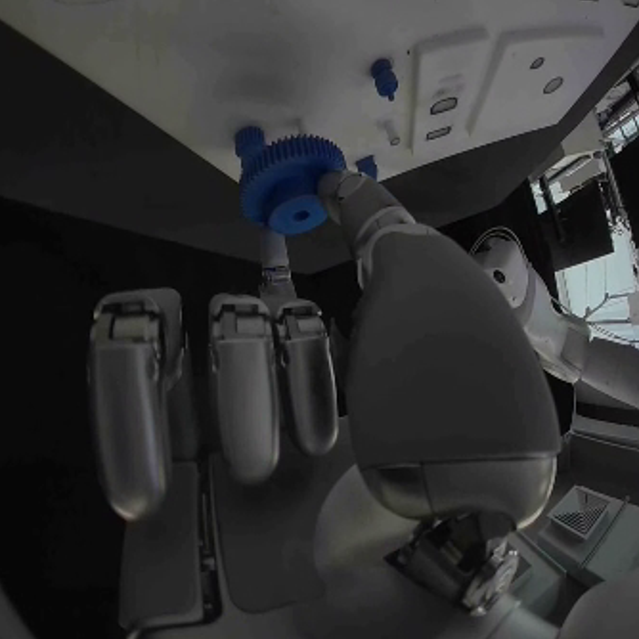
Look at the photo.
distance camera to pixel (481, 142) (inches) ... 9.0
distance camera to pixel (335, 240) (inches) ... 19.2
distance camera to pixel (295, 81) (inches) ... 4.9
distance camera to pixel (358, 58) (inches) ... 4.6
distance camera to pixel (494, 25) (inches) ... 3.6
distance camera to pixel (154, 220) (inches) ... 9.0
